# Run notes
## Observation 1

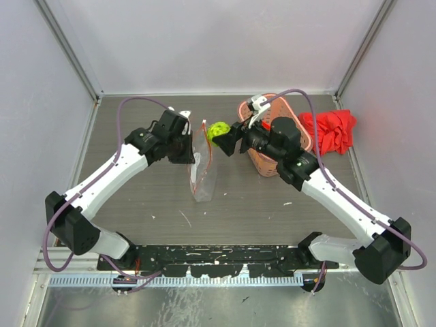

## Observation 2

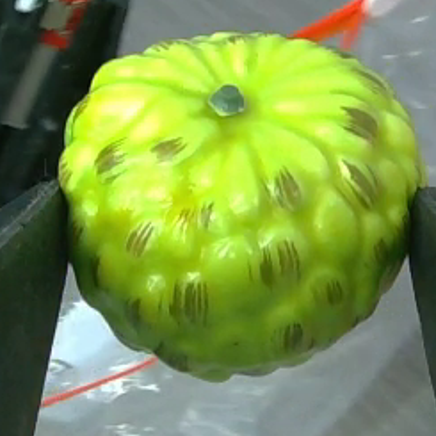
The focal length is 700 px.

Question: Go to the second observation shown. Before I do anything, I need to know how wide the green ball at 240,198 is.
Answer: About 7.0 centimetres, judging by the image.

